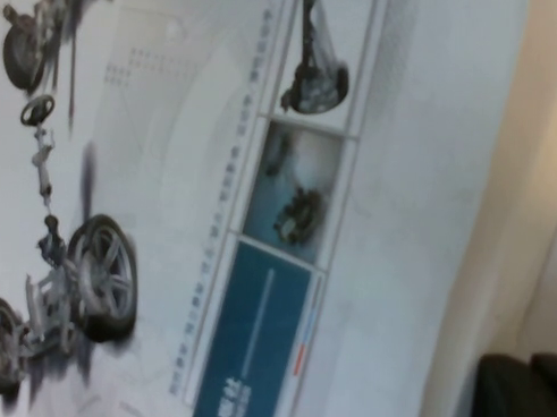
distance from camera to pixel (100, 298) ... 192 millimeters
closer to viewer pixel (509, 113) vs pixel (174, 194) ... Pixel (509, 113)
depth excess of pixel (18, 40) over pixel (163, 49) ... 41 millimeters
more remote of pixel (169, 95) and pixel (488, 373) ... Pixel (169, 95)
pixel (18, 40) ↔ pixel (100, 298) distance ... 89 millimeters
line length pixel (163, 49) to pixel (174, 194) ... 37 millimeters
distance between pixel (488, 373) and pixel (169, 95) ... 109 millimeters
